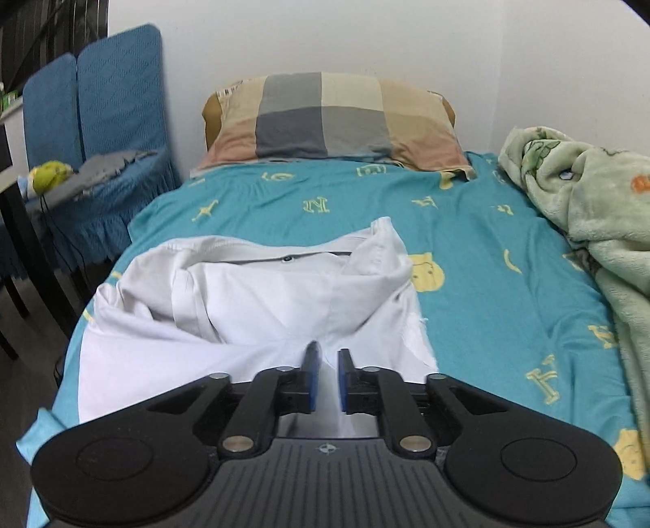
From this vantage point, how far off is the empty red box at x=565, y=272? can't see any empty red box
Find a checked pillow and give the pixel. x=329, y=122
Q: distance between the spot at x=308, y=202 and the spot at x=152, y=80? 90.3 centimeters
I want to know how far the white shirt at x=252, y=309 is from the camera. 23.0 centimeters
